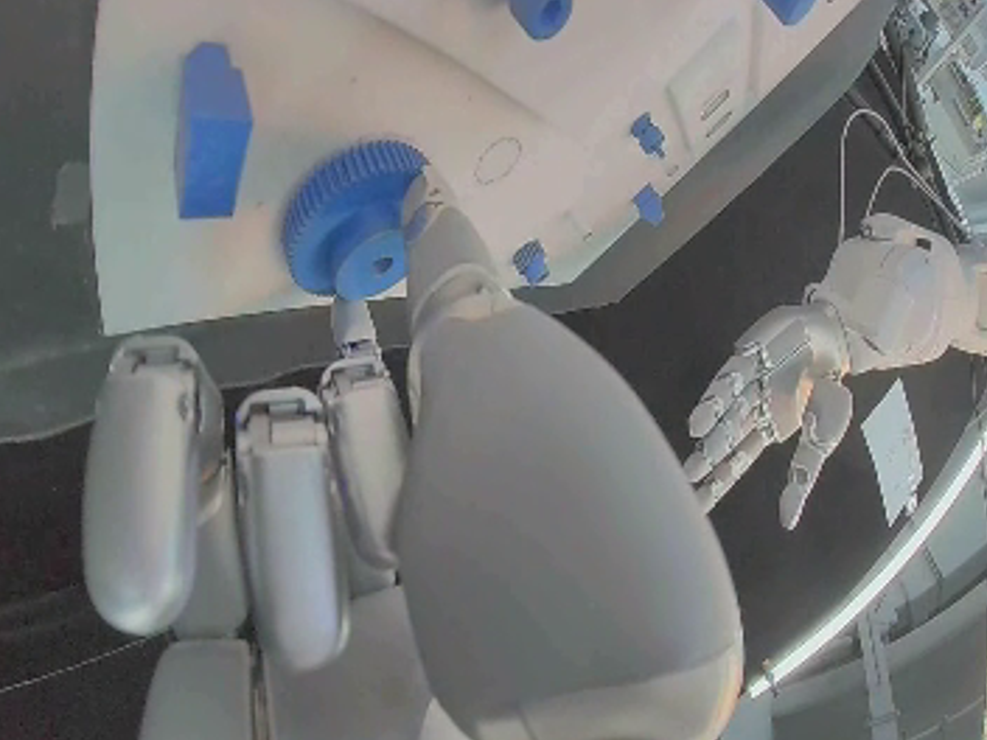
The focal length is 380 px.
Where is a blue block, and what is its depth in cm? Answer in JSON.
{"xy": [211, 124], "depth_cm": 5.6}
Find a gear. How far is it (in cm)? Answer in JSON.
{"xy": [357, 214], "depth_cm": 11.9}
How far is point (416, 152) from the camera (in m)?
0.124
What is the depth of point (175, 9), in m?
0.051
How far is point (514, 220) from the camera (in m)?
0.219
